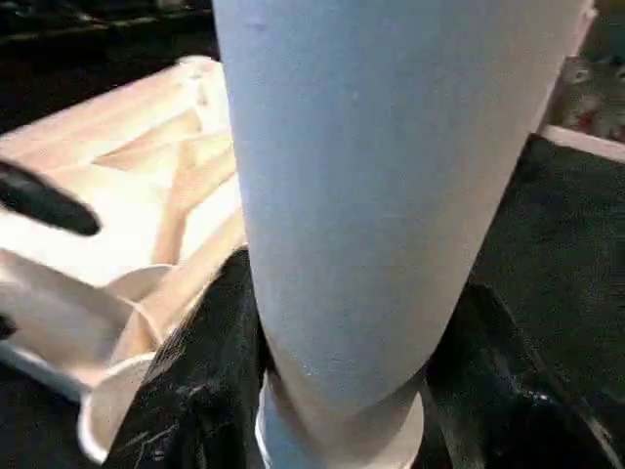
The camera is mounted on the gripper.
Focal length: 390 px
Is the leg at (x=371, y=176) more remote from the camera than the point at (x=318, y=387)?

no

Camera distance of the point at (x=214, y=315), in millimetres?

around 75 millimetres

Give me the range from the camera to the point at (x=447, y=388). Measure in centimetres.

around 7.9 centimetres

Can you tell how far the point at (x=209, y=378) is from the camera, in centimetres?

around 6.1 centimetres

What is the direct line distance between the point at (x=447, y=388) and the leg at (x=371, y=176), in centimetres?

around 5.5 centimetres

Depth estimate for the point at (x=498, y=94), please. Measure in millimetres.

around 42 millimetres

